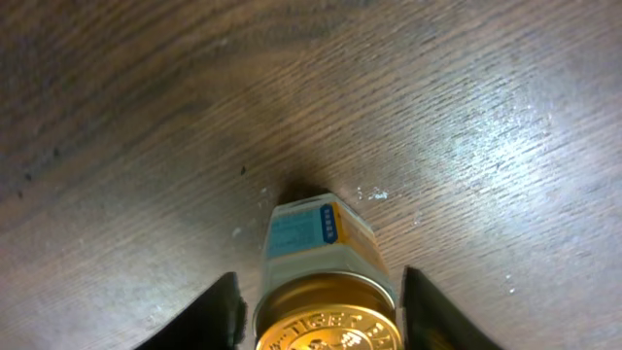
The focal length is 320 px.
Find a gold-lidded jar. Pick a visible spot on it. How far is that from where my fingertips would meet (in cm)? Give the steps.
Where the fingertips would meet: at (307, 289), depth ≈ 9.5 cm
Gold-lidded jar: at (327, 311), depth ≈ 7.1 cm
Forward = object depth − fingertip depth = 7.1 − 9.5 = -2.4 cm
Right of the fingertips ≈ 0.4 cm
Down from the fingertips ≈ -0.4 cm
Total distance = √(forward² + right² + down²) = √((-2.4)² + 0.4² + (-0.4)²) = 2.5 cm
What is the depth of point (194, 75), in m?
0.097
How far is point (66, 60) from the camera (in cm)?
9.3
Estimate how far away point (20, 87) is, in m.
0.096
